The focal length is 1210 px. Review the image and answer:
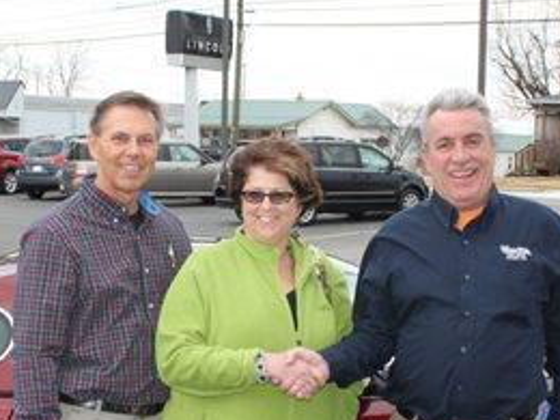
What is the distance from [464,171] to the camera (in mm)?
3068

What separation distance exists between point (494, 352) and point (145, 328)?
0.89 metres

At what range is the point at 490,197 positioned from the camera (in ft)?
10.3

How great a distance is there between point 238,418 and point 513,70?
217ft

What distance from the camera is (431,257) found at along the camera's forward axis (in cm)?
304

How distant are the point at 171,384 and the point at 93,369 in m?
0.25

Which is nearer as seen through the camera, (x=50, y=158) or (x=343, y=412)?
(x=343, y=412)

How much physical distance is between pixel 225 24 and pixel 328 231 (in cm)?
2009

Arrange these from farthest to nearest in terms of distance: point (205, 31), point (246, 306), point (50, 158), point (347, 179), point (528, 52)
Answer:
point (528, 52), point (205, 31), point (50, 158), point (347, 179), point (246, 306)

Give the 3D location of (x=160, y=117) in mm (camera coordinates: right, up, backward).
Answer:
(-317, 244, -3229)

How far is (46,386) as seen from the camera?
117 inches

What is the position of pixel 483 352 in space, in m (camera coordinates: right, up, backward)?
(0.51, -0.35, -2.99)

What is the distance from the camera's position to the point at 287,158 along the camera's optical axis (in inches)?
121

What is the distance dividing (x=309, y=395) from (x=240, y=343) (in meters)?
0.23

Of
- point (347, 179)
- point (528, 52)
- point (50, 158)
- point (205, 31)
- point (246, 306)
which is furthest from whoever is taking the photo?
point (528, 52)

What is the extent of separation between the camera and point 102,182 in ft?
10.3

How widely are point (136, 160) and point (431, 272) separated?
81 cm

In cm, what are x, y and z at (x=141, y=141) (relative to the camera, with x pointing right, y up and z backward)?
(-36, 18, -316)

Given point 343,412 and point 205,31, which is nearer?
point 343,412

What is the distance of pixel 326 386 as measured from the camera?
10.0ft

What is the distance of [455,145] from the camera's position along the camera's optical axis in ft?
10.2

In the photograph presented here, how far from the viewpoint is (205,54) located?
40898mm

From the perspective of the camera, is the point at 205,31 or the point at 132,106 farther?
the point at 205,31
